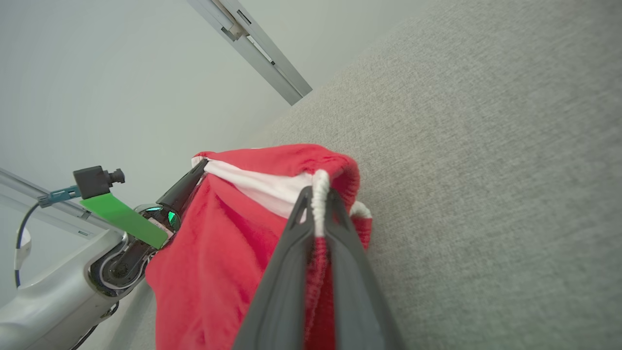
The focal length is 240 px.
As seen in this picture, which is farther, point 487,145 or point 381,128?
point 381,128

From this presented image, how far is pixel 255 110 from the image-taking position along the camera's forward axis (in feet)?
2.20

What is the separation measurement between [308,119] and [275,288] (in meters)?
0.21

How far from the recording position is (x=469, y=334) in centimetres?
7.8

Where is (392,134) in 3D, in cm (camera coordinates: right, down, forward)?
(5.2, -2.5, 15.1)

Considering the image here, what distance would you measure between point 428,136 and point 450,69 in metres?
0.06

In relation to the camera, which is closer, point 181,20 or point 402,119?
point 402,119

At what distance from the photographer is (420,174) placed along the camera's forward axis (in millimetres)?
122

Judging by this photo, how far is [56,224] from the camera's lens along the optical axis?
0.82m

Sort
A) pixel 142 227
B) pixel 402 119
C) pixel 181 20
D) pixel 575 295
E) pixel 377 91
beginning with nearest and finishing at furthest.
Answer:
pixel 575 295 → pixel 402 119 → pixel 377 91 → pixel 142 227 → pixel 181 20

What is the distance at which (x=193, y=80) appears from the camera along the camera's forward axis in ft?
2.01

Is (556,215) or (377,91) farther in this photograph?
(377,91)

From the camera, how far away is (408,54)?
0.20 m

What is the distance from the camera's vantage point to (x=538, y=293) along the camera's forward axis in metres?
0.07

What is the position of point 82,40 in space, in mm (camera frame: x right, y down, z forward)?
(-544, -318, 542)

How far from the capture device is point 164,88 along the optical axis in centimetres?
62.5

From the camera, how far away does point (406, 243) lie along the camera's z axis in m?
0.11

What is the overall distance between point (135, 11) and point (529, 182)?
0.73 metres

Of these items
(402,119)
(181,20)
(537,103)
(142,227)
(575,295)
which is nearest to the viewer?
(575,295)

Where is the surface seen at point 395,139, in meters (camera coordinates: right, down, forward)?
(0.052, -0.021, 0.148)

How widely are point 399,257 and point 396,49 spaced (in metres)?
0.19
